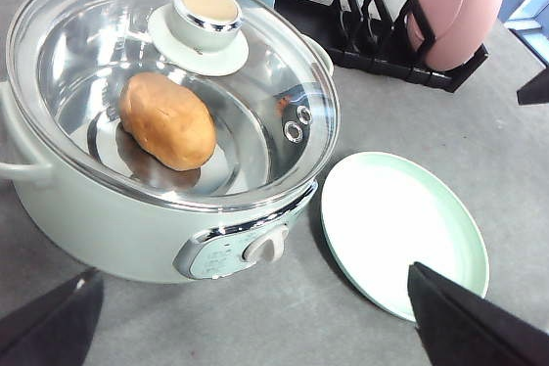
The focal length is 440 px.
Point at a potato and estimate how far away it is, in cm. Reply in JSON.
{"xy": [165, 116], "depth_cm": 35.4}
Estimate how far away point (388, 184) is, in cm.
55.1
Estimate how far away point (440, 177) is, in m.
0.594
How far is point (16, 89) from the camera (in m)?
0.273
